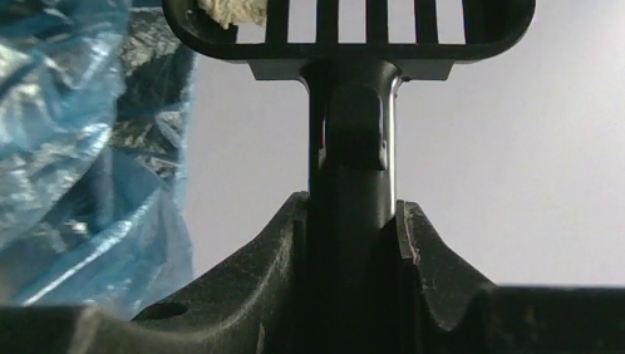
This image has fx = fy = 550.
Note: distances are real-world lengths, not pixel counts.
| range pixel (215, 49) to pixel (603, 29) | 62.2 cm |
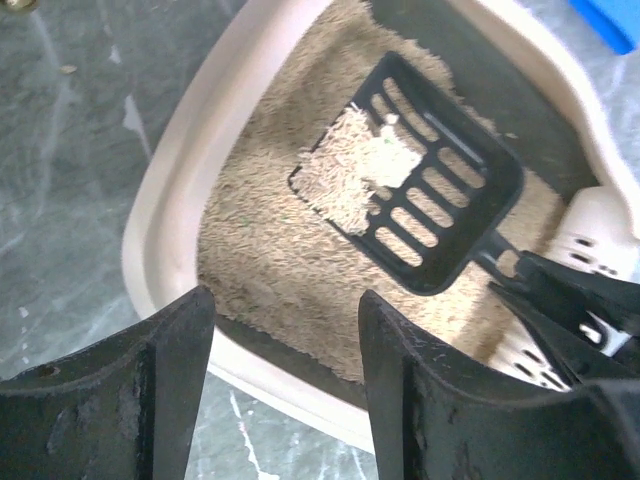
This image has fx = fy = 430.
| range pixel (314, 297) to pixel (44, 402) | 26.4 cm |
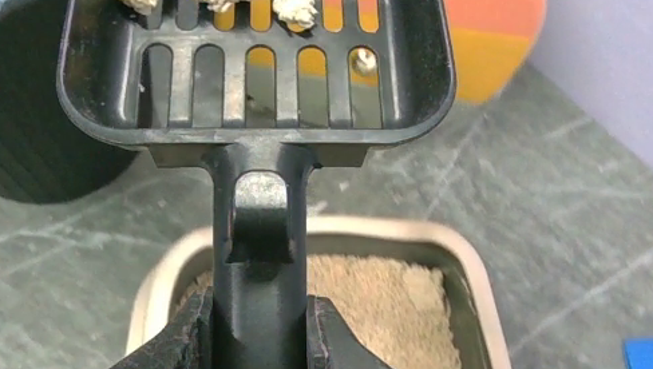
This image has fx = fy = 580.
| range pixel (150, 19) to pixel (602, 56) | 51.1 cm |
